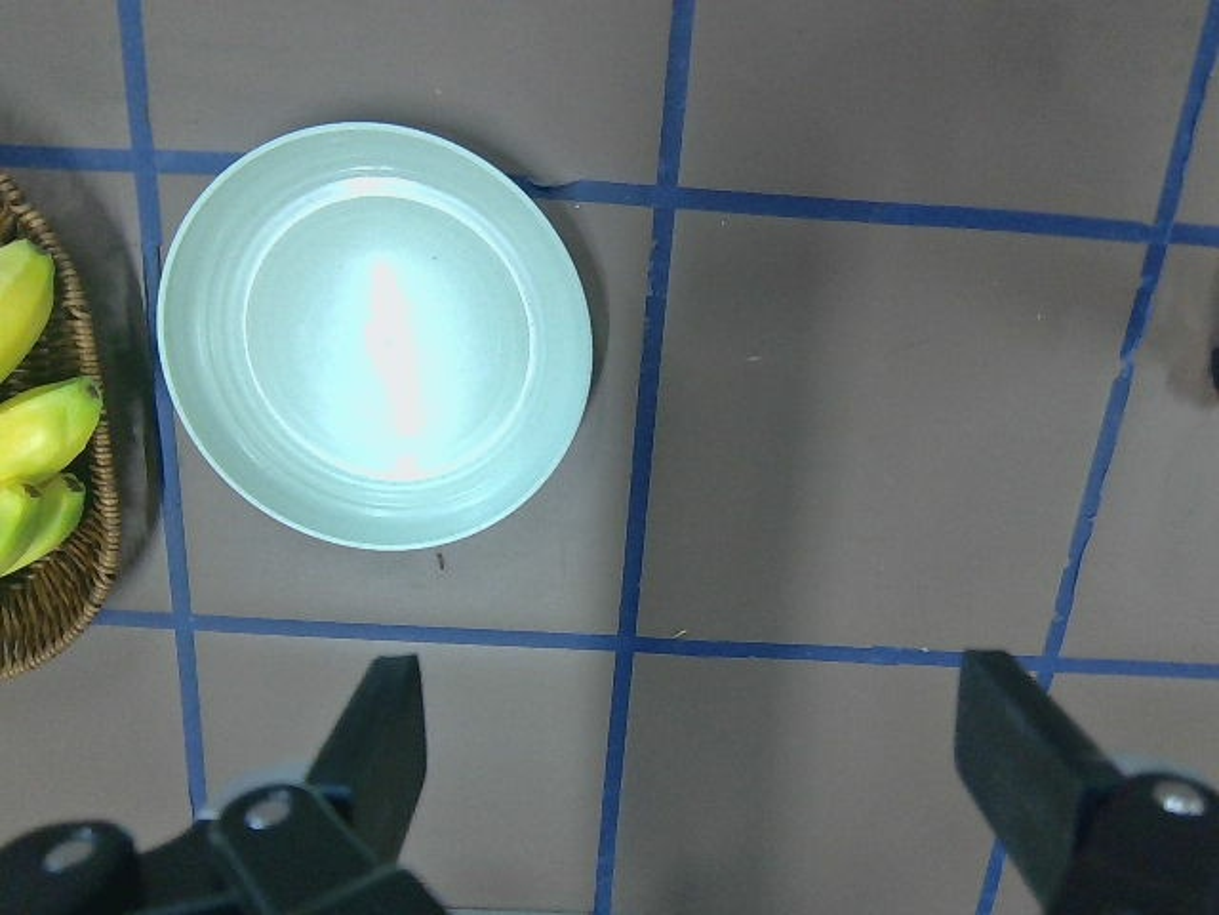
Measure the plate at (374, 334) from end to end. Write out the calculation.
Real size: about 19.4 cm
Edge pixels: (159, 336), (589, 336)
Apparent size = 589 - 159 = 430 px
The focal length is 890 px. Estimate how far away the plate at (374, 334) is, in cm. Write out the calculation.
Depth = focal length * real size / apparent size = 890 * 19.4 / 430 = 40.2 cm
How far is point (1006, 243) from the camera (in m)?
0.425
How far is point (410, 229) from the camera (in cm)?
40.8
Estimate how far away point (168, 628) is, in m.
0.479
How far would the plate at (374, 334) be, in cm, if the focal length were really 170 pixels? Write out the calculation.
Depth = focal length * real size / apparent size = 170 * 19.4 / 430 = 7.7 cm
